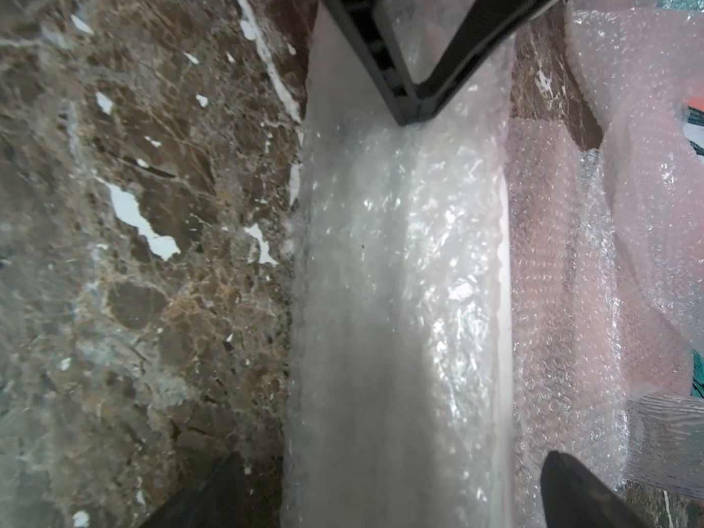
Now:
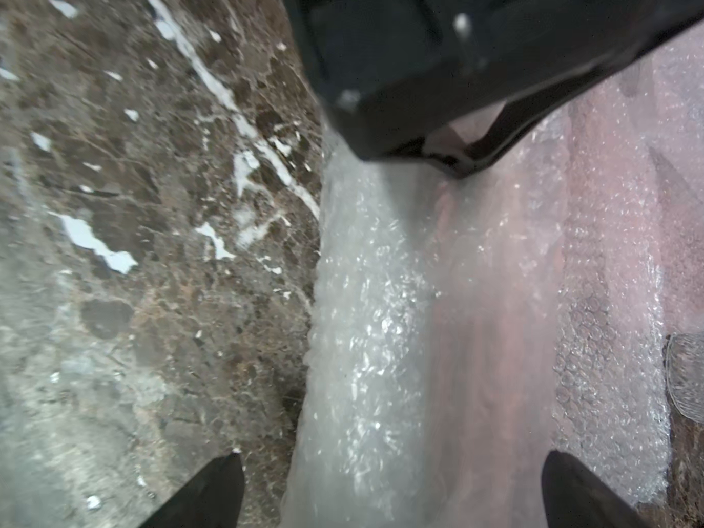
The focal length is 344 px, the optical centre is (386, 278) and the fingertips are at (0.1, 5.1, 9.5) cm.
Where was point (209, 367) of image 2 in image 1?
[234, 375]
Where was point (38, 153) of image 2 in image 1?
[98, 114]
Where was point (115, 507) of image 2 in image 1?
[104, 527]
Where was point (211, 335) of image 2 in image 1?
[242, 341]
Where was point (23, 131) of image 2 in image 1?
[87, 87]
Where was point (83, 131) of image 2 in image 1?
[150, 104]
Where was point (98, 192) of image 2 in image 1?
[153, 169]
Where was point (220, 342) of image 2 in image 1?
[249, 350]
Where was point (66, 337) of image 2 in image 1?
[88, 319]
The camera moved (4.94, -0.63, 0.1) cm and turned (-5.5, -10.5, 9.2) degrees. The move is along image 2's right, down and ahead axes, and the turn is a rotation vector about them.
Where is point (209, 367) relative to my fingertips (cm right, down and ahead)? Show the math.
In image 1: (234, 375)
Lens distortion: small
Corrected for the turn = (234, 375) rotated by (5.5, 10.5, -9.2) degrees = (320, 352)
Shift in x = 320 - 209 = 111 px
Pixels from centre = 320 - 386 = -66 px
Depth = (focal length · move right - pixels from centre · move ahead) / shift = (344 · 4.94 - (-66) · 0.1) / 111 = (1699.36 - (-6.6)) / 111 = 1705.96 / 111 = 15.4 cm
Right of the camera ≈ -8.0 cm
Down from the camera ≈ 3.7 cm
Offset = (right, down, depth) - fingertips = (-8.0, 3.7, 15.4) - (0.1, 5.1, 9.5) = (-8.1, -1.4, 5.9) cm
If I closed now, would that point be between the fingertips? no
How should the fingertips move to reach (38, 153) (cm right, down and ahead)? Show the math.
In image 1: (98, 114)
Lens distortion: small
Corrected for the turn = (98, 114) rotated by (5.5, 10.5, -9.2) degrees = (161, 136)
Shift in x = 161 - 38 = 123 px
Pixels from centre = 161 - 386 = -225 px
Depth = (focal length · move right - pixels from centre · move ahead) / shift = (344 · 4.94 - (-225) · 0.1) / 123 = (1699.36 - (-22.5)) / 123 = 1721.86 / 123 = 14.0 cm
Right of the camera ≈ -14.2 cm
Down from the camera ≈ -4.8 cm
Offset = (right, down, depth) - fingertips = (-14.2, -4.8, 14.0) - (0.1, 5.1, 9.5) = (-14.3, -9.9, 4.5) cm
If I closed now, would that point be between the fingertips? no
